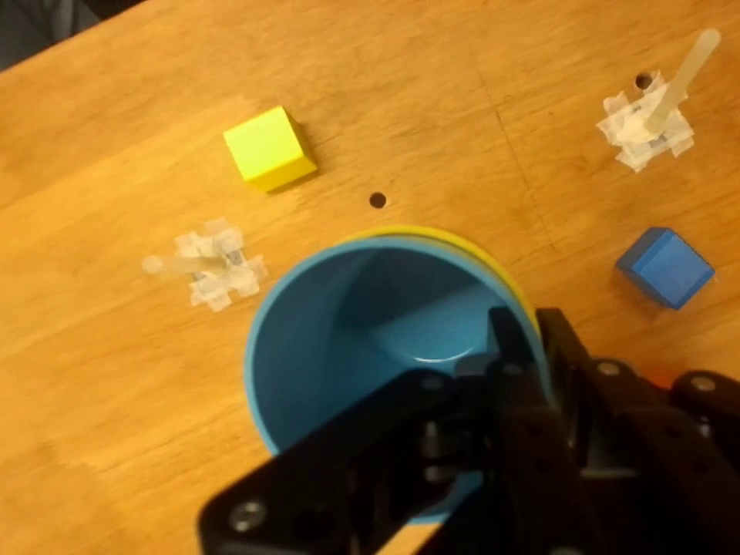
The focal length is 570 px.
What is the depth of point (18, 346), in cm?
33.5
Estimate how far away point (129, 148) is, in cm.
31.9
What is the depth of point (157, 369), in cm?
33.4
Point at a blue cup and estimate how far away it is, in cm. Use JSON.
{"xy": [373, 313], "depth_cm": 20.4}
